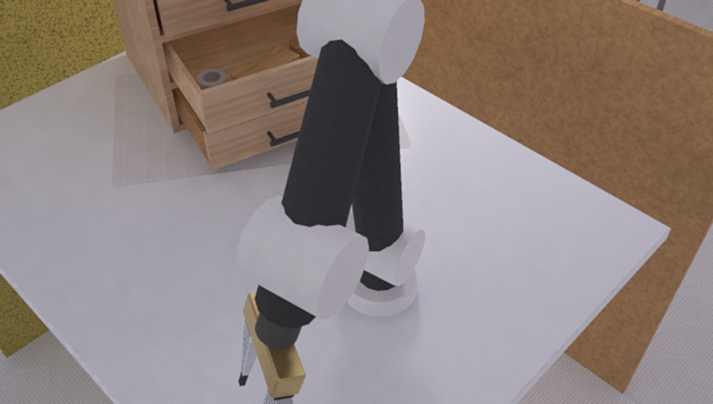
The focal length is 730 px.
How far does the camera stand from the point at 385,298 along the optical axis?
3.549 ft

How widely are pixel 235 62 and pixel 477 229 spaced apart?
0.541 metres

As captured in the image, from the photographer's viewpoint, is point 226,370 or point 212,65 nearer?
point 226,370

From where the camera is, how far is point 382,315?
1.093m

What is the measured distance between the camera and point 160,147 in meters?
1.366

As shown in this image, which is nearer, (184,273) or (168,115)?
(184,273)

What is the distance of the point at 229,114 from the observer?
3.986 feet

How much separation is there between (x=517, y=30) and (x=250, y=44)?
590 mm

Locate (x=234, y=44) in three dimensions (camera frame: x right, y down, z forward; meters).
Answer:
(-0.235, -0.302, 1.403)

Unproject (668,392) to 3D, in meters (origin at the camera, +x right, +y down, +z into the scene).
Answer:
(0.846, 0.517, 1.986)

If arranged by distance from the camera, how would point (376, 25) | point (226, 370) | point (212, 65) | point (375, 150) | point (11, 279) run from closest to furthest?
point (376, 25) < point (375, 150) < point (226, 370) < point (11, 279) < point (212, 65)

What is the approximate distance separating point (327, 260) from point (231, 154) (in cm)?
67.2

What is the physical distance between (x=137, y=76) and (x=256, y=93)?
430 millimetres

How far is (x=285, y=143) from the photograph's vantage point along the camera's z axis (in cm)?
135.0

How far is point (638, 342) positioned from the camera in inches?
72.17

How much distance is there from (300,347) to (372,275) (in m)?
0.147

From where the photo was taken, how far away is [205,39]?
1415mm

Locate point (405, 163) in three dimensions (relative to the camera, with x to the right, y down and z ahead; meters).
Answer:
(0.090, -0.070, 1.340)

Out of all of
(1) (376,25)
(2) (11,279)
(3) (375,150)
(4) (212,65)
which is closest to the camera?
(1) (376,25)

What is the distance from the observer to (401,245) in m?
1.012

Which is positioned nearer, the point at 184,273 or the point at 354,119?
the point at 354,119

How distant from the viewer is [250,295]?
83.2cm

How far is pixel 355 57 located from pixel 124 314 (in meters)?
0.607
